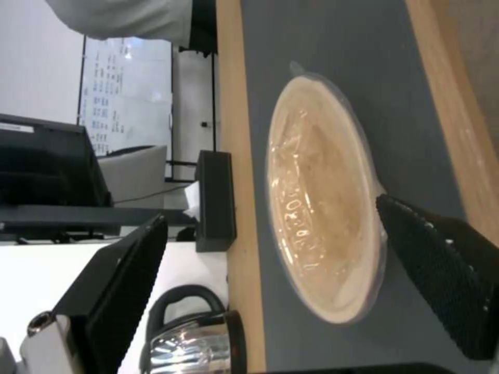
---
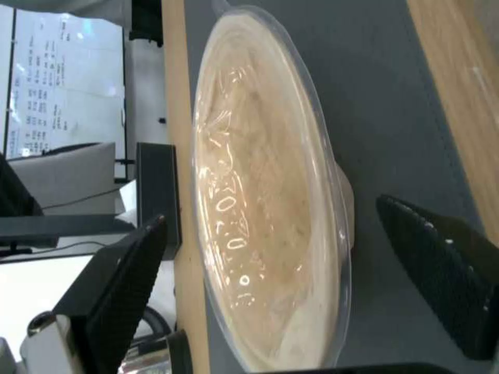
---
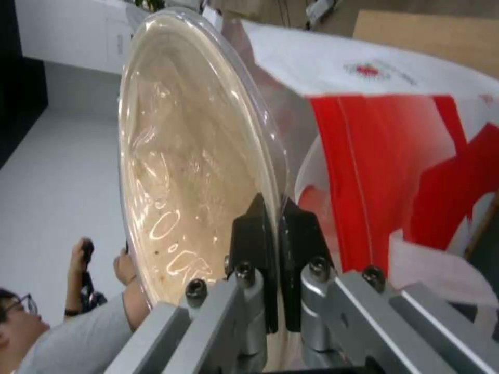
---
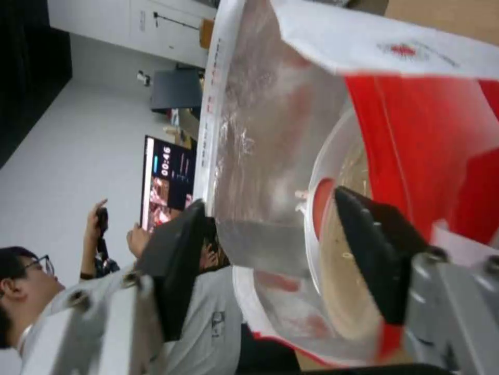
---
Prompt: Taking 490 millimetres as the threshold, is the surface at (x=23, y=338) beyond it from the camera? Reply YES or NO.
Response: YES

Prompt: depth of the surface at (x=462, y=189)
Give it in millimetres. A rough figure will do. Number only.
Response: 151

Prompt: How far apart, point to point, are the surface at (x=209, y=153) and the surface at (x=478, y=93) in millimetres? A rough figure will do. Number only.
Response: 288

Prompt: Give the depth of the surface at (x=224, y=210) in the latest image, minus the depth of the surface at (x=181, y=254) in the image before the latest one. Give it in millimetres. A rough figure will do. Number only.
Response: 144

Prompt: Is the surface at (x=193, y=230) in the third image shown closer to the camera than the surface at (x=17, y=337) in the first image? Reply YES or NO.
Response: YES

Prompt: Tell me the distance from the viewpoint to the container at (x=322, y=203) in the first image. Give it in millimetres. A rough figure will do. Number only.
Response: 282

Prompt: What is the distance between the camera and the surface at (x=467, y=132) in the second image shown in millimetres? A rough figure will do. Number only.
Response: 113

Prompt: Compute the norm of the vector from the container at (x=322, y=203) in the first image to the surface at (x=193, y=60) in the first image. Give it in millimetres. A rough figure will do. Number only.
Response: 3824

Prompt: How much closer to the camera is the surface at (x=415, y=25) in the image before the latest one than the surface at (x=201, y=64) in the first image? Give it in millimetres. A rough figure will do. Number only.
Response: 3379

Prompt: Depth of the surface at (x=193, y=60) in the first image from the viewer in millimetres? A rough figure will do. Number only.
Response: 3719

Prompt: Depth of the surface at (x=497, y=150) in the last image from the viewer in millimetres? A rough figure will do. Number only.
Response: 159

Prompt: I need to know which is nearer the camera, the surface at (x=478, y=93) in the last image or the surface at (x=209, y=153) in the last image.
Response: surface at (x=478, y=93) in the last image

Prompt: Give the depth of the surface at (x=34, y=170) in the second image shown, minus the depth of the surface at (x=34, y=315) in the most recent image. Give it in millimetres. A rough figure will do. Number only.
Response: 636

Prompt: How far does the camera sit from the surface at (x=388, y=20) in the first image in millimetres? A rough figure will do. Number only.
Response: 250

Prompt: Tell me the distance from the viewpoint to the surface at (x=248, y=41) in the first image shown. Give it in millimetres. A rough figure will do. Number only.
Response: 647

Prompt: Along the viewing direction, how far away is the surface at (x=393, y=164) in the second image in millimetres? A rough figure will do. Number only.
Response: 143

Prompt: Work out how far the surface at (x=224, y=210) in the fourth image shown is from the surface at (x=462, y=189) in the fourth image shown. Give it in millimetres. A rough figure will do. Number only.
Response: 271

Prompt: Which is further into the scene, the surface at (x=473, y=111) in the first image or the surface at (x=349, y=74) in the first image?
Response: surface at (x=349, y=74) in the first image

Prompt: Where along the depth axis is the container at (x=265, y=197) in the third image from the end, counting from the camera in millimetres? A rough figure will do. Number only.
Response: 187

